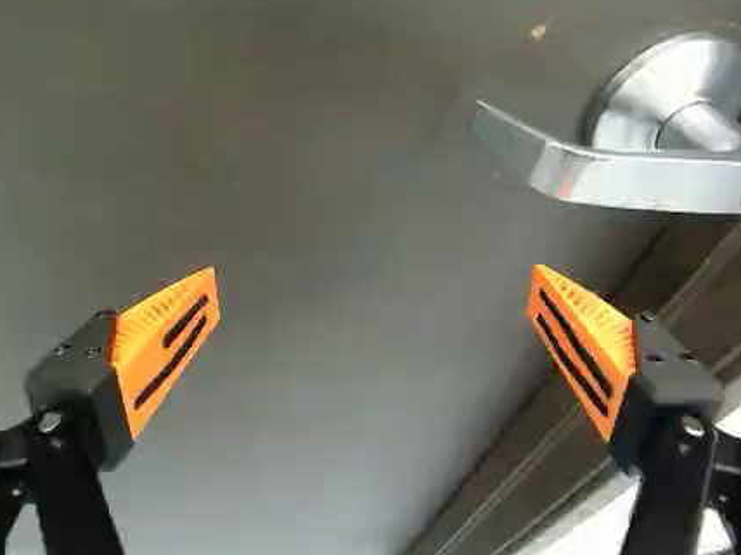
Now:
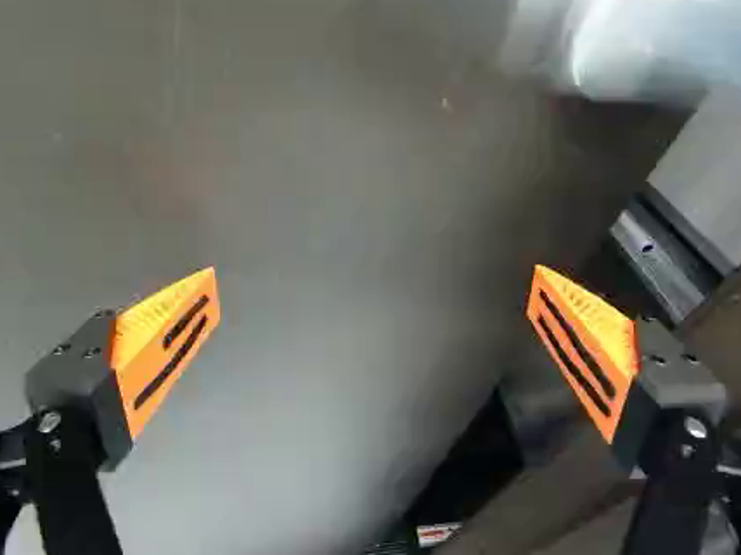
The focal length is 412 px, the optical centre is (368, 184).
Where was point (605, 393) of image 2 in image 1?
on the gripper
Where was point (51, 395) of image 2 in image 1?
on the gripper
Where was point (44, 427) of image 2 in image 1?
on the gripper
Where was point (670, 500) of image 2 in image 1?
on the gripper
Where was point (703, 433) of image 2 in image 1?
on the gripper
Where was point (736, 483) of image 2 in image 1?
on the gripper
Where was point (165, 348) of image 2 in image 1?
on the gripper
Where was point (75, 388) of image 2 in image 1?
on the gripper
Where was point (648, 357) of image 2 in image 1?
on the gripper
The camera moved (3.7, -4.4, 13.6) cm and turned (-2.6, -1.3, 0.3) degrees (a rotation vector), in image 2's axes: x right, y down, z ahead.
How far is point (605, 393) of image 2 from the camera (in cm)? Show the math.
Same point in image 1: it moves with the camera, so can't triangulate
Depth by eye ~ 12.5 cm
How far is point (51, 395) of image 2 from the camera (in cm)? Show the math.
Same point in image 1: it moves with the camera, so can't triangulate
Depth by eye ~ 10.2 cm
